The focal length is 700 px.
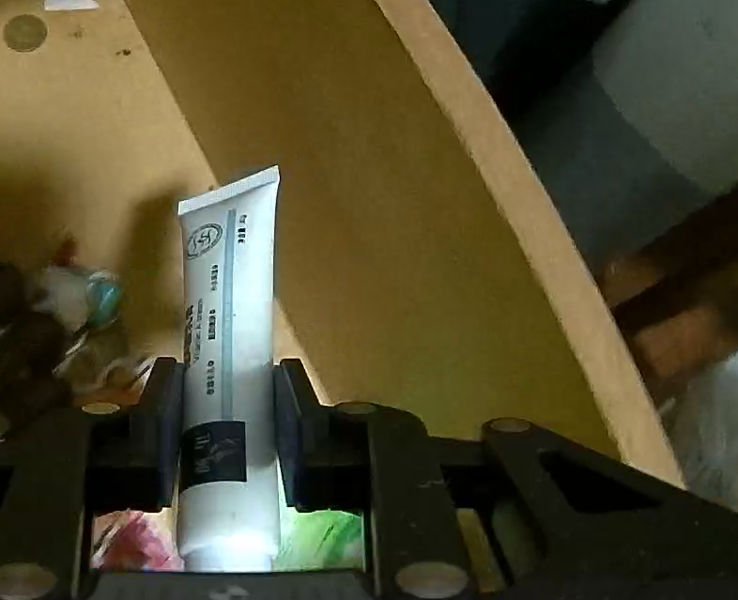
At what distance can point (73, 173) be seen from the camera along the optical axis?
26.1 cm

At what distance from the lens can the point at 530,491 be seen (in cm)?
8.3

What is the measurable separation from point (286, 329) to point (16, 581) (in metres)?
0.228

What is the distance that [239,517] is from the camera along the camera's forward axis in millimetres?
119

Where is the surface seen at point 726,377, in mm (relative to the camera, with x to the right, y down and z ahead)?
(318, 76, 564)

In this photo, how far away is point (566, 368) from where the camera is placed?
16.6cm

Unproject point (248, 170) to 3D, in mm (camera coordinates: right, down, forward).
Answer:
(-45, -49, 261)

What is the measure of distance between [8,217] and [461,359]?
0.577ft

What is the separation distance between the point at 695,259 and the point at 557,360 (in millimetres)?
544

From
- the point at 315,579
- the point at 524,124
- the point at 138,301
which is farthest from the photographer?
the point at 524,124

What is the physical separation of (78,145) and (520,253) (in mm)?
191

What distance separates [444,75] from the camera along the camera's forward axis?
165 millimetres

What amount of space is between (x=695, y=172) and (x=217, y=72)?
212 millimetres

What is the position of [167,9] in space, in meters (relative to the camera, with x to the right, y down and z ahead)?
(-0.079, -0.116, 0.257)

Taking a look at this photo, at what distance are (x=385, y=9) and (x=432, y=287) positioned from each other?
0.077 meters

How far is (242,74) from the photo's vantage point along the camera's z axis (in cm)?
23.3

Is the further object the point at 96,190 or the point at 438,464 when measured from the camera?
the point at 96,190

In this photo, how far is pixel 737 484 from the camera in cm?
50.1

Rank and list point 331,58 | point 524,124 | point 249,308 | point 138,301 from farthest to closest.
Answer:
point 524,124
point 138,301
point 331,58
point 249,308

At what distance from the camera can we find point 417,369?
0.223 meters

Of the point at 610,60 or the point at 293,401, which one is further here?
the point at 610,60

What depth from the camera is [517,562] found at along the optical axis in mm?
79
